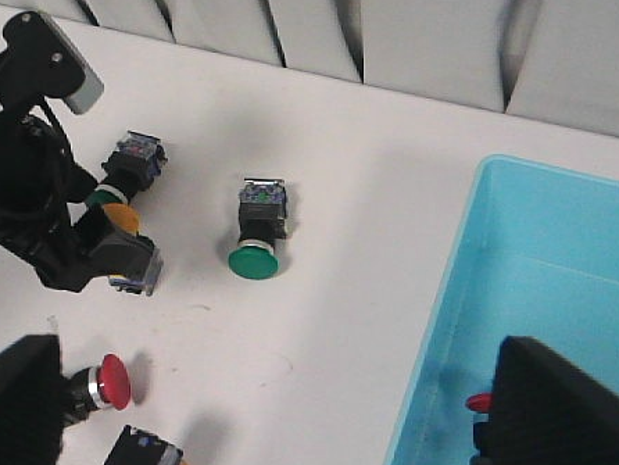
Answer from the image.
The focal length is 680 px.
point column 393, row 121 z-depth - 60 cm
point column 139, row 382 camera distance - 49 cm
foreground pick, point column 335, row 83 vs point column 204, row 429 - Point column 204, row 429
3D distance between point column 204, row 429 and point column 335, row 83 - 33 cm
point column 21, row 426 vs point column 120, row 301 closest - Point column 21, row 426
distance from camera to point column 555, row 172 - 43 cm
